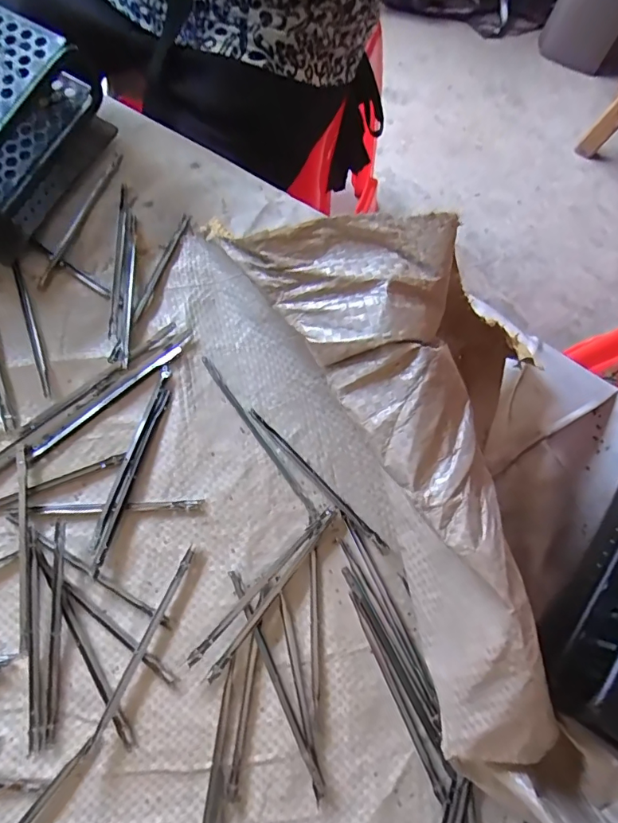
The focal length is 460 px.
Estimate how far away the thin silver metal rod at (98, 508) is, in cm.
30.9
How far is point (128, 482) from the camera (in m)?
0.310
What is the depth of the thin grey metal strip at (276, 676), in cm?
28.4
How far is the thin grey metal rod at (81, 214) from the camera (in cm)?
35.4
